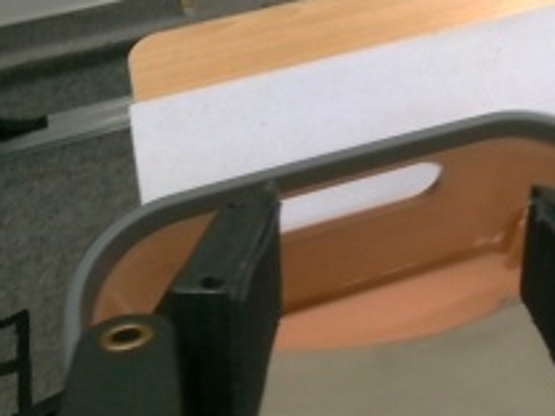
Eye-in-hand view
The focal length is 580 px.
How far from the camera would you say point (310, 217) is? Reply in plain English. It's roughly 30.1 centimeters from the lens.
Estimate how far from the lens point (374, 28) is. Reply in plain English. Its depth is about 41.8 centimeters.
is the orange bin @ (473, 193) closer than 10 centimeters to the camera
(Y/N) N
What's the range from the camera to point (476, 201)? Reply in plain English. The camera is 24.1 centimeters from point (476, 201).
distance from camera to point (478, 358)? Reply in plain English. The depth is 20.7 centimeters.
What's the depth to point (220, 204)? Reply in plain English. Approximately 21.0 centimeters.
Point (516, 374) — depth? Reply in plain English. Roughly 20.1 centimeters from the viewpoint.
What's the 3D distance point (516, 374) to the orange bin @ (473, 193)? Reply in plain English. Best guess: 7.6 centimeters.
